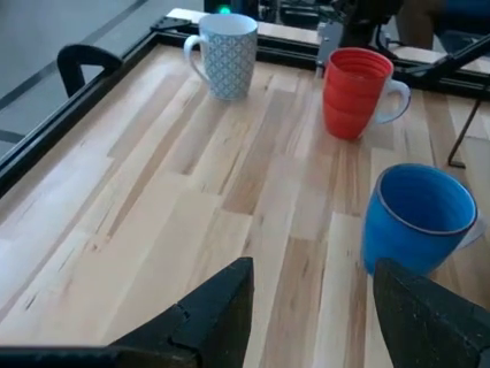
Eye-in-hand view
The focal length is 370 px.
- Suppose a camera move to centre the blue mug at (422,207) is too large. Which side of centre will the blue mug at (422,207) end up on, left or right? Return JSON.
- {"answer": "left"}
- If this image were projected onto a see-through screen, is the blue mug at (422,207) on the left or right for viewers on the projector's side? Return JSON.
- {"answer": "right"}
